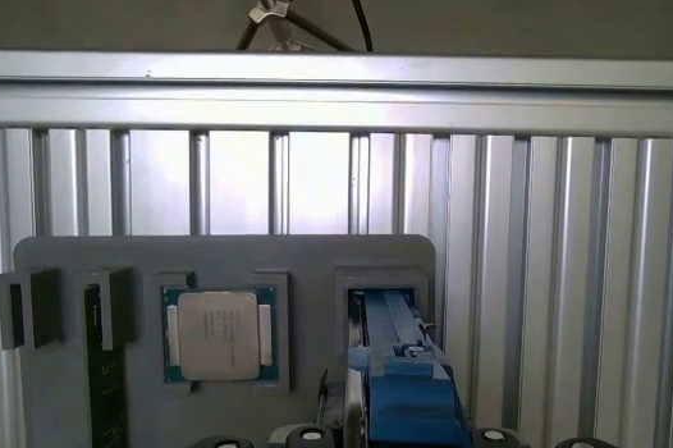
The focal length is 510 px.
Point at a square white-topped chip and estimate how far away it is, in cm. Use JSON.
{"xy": [218, 323], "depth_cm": 22.9}
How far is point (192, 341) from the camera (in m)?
0.230
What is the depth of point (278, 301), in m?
0.233
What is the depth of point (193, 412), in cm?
24.6
